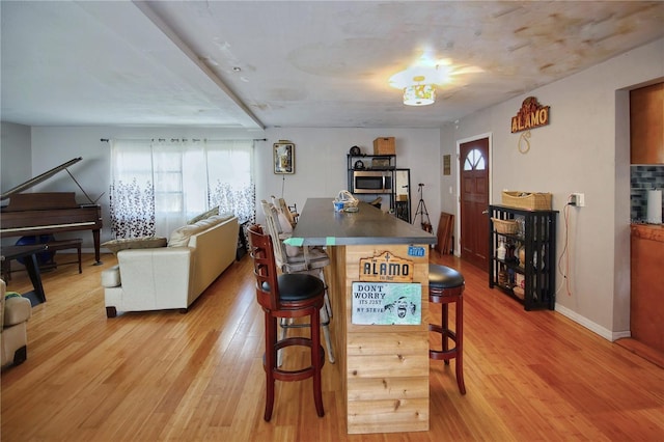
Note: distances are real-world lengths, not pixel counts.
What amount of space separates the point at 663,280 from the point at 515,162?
6.33 ft

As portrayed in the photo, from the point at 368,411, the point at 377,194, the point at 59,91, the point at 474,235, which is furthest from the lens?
the point at 377,194

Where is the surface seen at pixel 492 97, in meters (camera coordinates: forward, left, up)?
(4.12, -1.85, 1.43)

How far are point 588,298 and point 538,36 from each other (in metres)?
2.18

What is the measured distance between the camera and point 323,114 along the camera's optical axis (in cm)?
521

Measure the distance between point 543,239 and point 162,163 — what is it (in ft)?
19.2

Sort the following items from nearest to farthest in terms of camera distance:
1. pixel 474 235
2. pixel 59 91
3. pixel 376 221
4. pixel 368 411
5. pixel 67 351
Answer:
pixel 368 411 → pixel 376 221 → pixel 67 351 → pixel 59 91 → pixel 474 235

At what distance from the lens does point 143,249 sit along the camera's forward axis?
340 centimetres

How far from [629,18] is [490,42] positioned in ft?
2.52

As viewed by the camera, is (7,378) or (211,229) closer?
(7,378)

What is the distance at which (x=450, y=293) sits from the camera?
2004 mm

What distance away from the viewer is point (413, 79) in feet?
10.7

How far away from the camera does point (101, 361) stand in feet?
8.37

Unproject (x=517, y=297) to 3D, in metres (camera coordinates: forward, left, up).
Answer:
(3.66, -1.90, -0.78)

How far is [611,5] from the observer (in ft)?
6.58

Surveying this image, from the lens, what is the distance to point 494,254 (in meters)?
4.10

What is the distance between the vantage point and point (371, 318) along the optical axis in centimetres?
175

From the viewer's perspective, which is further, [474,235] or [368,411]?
[474,235]

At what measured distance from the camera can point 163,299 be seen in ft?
11.2

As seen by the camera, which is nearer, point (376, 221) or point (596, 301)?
point (376, 221)

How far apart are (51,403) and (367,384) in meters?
1.85

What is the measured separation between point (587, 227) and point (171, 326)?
3.73m

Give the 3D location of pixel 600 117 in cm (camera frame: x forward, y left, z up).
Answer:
(290, -218, 84)
